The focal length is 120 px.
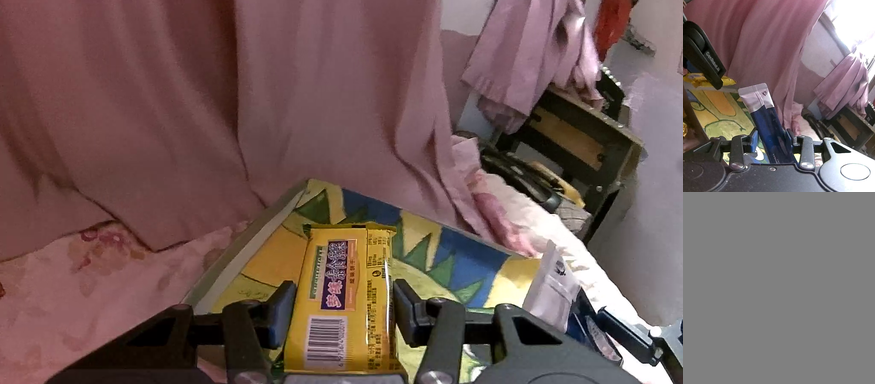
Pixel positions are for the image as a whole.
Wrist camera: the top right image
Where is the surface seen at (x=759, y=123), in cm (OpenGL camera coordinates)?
(-2.2, -3.1, -13.0)

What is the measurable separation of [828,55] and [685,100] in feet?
2.36

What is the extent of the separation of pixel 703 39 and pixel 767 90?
0.10 meters

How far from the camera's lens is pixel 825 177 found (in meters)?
0.04

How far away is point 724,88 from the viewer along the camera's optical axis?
39.0 centimetres

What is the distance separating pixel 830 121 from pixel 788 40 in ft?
2.10

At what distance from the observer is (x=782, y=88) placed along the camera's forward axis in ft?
1.64

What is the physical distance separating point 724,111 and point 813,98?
0.59 meters

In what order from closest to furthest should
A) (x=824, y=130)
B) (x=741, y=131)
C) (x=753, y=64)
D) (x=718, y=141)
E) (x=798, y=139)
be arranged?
(x=718, y=141), (x=798, y=139), (x=741, y=131), (x=753, y=64), (x=824, y=130)

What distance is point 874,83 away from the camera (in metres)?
0.92

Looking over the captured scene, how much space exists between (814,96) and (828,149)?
70.8 centimetres

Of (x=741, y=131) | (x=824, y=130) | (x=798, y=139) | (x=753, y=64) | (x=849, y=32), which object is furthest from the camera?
(x=849, y=32)

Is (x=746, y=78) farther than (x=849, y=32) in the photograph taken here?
No

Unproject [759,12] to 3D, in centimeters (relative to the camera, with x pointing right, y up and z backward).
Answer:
(-6.9, 32.1, -37.1)

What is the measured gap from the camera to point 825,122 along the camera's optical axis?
824 millimetres

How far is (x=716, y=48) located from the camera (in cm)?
40.3

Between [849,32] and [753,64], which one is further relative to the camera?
[849,32]

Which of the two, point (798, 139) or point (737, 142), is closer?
point (737, 142)

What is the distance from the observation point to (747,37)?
41.1 centimetres

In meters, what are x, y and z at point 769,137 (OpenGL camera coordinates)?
(-0.010, -0.046, -0.126)

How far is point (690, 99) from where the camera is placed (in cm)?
23.8

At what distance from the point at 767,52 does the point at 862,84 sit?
0.65m

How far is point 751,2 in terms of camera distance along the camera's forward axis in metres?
0.36
